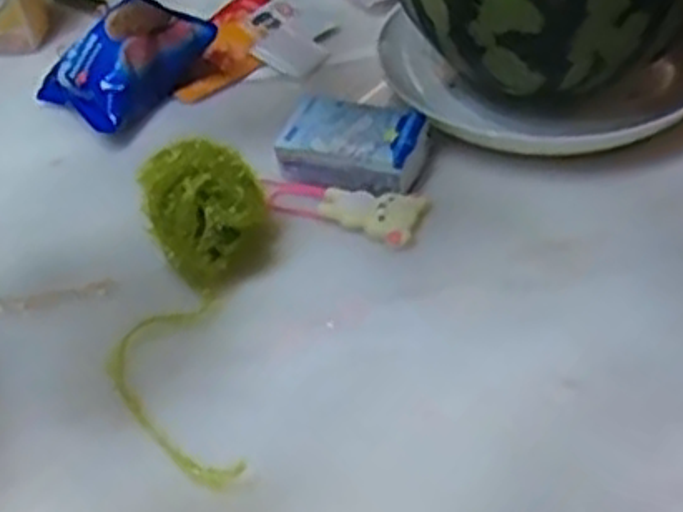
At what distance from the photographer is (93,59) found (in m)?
0.613

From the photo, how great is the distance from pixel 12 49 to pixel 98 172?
0.173 meters

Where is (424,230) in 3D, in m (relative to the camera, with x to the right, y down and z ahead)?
(0.043, -0.013, 0.524)

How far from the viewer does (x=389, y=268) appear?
0.505 m

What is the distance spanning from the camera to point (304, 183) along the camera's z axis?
1.818 feet

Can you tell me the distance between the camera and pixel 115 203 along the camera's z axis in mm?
547

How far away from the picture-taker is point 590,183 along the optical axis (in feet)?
1.743

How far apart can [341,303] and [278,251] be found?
0.050m

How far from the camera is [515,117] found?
23.06 inches

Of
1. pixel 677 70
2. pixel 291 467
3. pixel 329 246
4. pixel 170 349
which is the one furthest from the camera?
pixel 677 70

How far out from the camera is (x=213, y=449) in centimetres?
42.0

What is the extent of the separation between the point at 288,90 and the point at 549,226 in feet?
0.683

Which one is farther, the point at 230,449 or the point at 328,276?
the point at 328,276

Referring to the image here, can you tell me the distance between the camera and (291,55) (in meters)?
0.655

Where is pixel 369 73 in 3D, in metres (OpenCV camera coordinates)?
(0.018, -0.115, 0.639)

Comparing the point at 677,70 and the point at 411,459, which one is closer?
the point at 411,459

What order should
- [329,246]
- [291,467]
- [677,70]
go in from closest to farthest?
[291,467] → [329,246] → [677,70]

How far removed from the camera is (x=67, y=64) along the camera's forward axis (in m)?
0.624

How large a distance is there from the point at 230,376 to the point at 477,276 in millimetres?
132

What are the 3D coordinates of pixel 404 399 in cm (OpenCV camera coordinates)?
(2.7, 6.2, 43.7)

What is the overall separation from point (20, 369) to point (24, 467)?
0.185 ft

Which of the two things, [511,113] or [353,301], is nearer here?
[353,301]

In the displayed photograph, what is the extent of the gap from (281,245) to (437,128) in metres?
0.116
